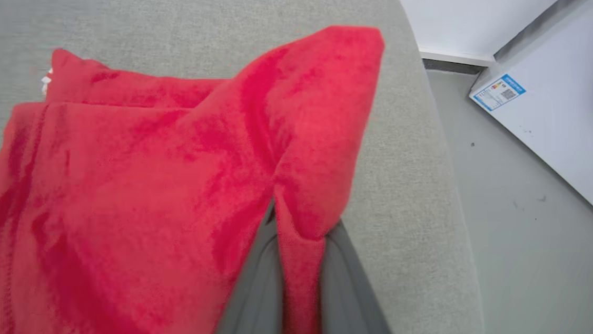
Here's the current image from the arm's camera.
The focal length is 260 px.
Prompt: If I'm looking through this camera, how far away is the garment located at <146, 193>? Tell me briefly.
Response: About 5.8 inches.

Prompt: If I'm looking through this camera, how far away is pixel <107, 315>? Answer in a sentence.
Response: It's about 5.1 inches away.

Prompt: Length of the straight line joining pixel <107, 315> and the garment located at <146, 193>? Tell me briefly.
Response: Straight line: 2.6 inches.

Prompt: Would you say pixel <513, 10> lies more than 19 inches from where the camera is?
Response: yep

